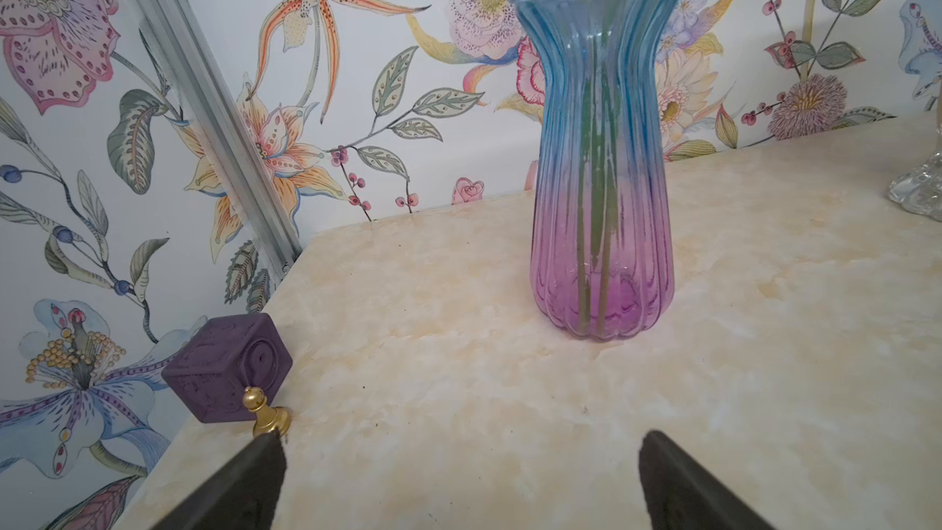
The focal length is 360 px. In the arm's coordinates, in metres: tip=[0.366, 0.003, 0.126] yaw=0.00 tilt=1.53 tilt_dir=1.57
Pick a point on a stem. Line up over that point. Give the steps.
Stem: pixel (97, 448)
Spot straight below the gripper: below the picture
Gap right in the picture ≈ -0.320 m
Gap up in the picture ≈ 0.122 m
Picture right, in the arm's axes = (cos(yaw), sin(yaw)) = (cos(0.00), sin(0.00)) = (1.000, 0.000)
Picture up, in the arm's axes = (-sin(yaw), cos(yaw)) = (0.000, 1.000)
Move = gap right × picture right + gap up × picture up = -0.320 × (1.000, 0.000) + 0.122 × (0.000, 1.000) = (-0.320, 0.122) m
New position = tip + move = (0.366, 0.003) + (-0.320, 0.122) = (0.046, 0.125) m
Distance to move = √((-0.320)² + 0.122²) = 0.342 m
Lined up already (within 0.02 m)? 0.342 ≥ 0.02, so no
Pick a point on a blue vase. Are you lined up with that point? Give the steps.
Blue vase: pixel (595, 8)
Spot straight below the gripper: below the picture
Gap right in the picture ≈ 0.085 m
Gap up in the picture ≈ 0.152 m
Picture right, in the arm's axes = (cos(yaw), sin(yaw)) = (cos(0.00), sin(0.00)) = (1.000, 0.000)
Picture up, in the arm's axes = (-sin(yaw), cos(yaw)) = (0.000, 1.000)
Move = gap right × picture right + gap up × picture up = 0.085 × (1.000, 0.000) + 0.152 × (0.000, 1.000) = (0.085, 0.152) m
New position = tip + move = (0.366, 0.003) + (0.085, 0.152) = (0.451, 0.155) m
Distance to move = √(0.085² + 0.152²) = 0.174 m
Lined up (within 0.02 m)? 0.174 ≥ 0.02, so no
